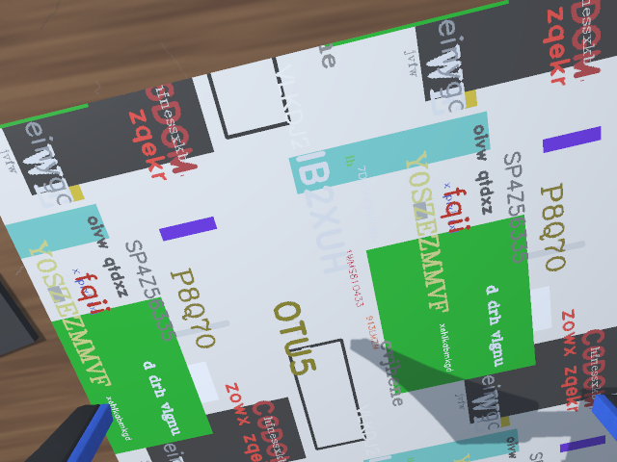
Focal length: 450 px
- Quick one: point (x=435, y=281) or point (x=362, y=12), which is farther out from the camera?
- The farther one is point (x=435, y=281).
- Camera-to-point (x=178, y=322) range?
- 179mm.
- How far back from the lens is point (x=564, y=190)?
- I'd estimate 167mm.
